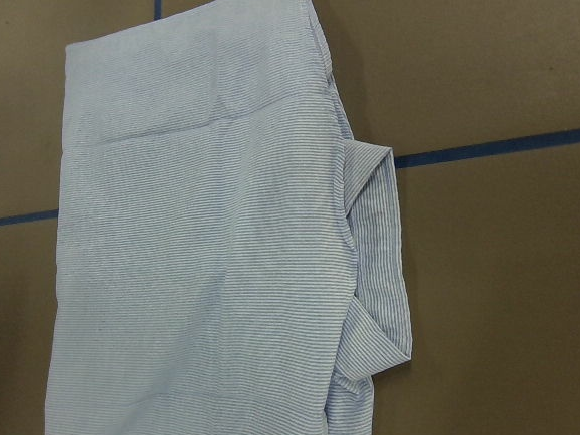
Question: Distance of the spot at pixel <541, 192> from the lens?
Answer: 323 millimetres

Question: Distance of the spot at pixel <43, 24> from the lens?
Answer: 604 millimetres

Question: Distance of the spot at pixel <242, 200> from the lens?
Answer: 415 millimetres

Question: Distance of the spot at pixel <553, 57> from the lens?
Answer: 332 millimetres

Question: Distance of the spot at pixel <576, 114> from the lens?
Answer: 321 millimetres

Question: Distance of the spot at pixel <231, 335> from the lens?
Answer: 407 millimetres

